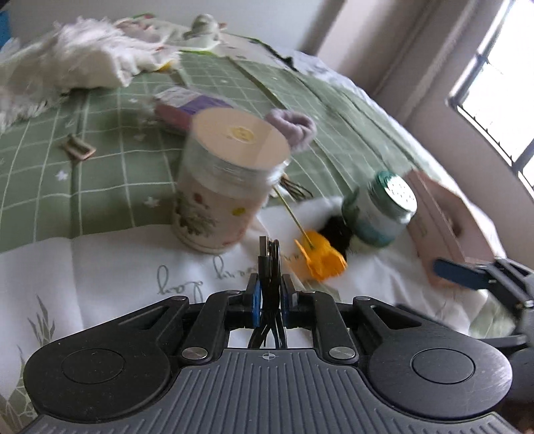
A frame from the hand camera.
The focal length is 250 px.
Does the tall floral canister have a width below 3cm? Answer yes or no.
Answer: no
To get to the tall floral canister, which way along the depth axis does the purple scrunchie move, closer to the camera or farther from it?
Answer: closer
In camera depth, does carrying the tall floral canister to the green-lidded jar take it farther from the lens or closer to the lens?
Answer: farther
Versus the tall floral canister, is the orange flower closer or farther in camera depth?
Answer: farther
